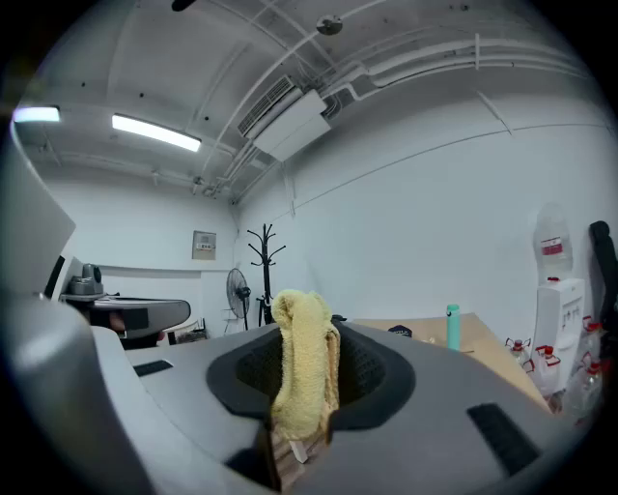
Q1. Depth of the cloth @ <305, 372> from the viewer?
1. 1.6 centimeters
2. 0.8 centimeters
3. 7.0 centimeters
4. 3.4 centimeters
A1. 3

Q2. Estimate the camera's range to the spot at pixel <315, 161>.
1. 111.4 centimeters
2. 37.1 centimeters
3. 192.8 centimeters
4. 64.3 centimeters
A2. 3

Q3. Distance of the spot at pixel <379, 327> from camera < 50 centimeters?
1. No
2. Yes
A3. 1

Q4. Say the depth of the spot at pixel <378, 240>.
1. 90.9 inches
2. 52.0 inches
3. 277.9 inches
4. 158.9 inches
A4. 2

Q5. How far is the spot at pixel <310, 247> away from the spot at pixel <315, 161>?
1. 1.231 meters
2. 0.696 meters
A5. 1

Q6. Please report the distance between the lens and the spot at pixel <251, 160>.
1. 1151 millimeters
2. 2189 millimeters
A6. 2

